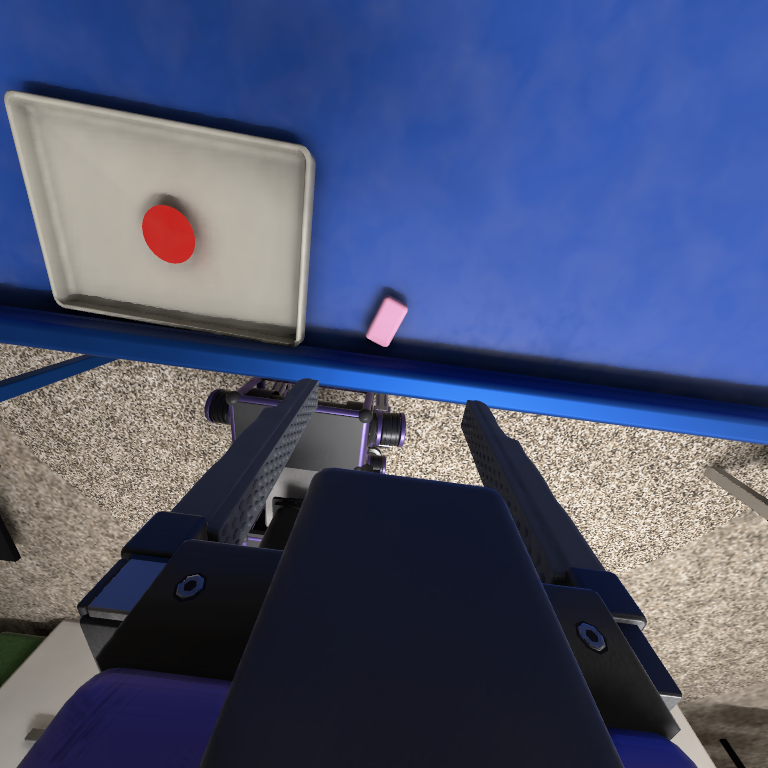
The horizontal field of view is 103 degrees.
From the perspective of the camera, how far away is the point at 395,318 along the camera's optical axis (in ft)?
1.02

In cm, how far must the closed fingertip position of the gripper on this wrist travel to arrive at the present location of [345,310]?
19.0

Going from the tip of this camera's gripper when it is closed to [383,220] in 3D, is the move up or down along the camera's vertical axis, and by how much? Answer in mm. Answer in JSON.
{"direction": "up", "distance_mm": 169}

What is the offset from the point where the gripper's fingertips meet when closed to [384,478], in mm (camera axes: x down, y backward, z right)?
(4, 120, -4)

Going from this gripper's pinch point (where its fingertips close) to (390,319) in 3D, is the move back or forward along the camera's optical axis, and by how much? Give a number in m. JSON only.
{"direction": "forward", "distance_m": 0.144}

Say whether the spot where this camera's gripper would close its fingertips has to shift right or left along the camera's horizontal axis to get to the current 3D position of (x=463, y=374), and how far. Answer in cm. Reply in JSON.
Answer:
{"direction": "right", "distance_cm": 8.0}

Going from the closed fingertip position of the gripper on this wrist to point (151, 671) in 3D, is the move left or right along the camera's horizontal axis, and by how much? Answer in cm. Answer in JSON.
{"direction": "left", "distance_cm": 3.5}

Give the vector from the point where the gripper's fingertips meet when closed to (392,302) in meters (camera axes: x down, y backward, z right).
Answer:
(-0.093, -0.137, 0.005)

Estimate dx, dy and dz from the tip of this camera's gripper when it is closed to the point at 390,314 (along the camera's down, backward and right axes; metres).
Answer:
(-0.082, -0.142, 0.003)

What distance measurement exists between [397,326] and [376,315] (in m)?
0.03

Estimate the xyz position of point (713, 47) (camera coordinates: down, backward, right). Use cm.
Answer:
(-26.3, -23.7, 25.8)

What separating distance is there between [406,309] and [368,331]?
1.80 inches

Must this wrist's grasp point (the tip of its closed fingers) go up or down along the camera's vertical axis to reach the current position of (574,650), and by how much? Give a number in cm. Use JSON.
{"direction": "down", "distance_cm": 3.2}

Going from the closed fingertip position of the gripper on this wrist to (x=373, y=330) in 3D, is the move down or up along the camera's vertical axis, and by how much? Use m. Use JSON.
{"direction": "up", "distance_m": 0.067}

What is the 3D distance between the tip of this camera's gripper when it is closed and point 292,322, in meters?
0.21

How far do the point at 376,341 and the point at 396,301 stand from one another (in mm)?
46

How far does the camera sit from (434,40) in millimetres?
243

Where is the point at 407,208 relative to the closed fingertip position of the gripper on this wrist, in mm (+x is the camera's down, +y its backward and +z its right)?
(-178, -120, 18)

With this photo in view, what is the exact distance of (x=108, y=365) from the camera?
50.17 inches

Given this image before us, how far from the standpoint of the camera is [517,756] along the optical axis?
0.02 meters
